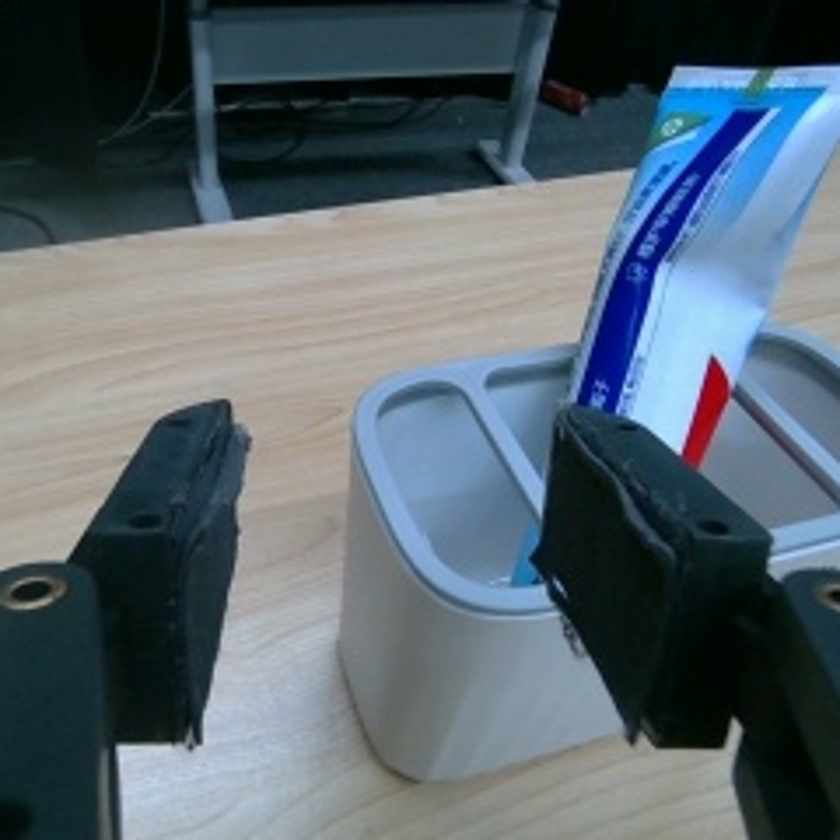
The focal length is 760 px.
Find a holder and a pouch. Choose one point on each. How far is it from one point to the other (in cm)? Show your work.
Holder: pixel (488, 666), depth ≈ 17.6 cm
Pouch: pixel (705, 246), depth ≈ 19.0 cm
Difference in the image plane ≈ 11.6 cm
Depth difference = 19.0 - 17.6 = 1.4 cm
Straight-line distance = √(difference in the image plane² + depth difference²) = √(11.6² + 1.4²) = 11.7 cm
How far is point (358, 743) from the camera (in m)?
0.250
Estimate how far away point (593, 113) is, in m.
2.142
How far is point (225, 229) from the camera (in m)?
0.461
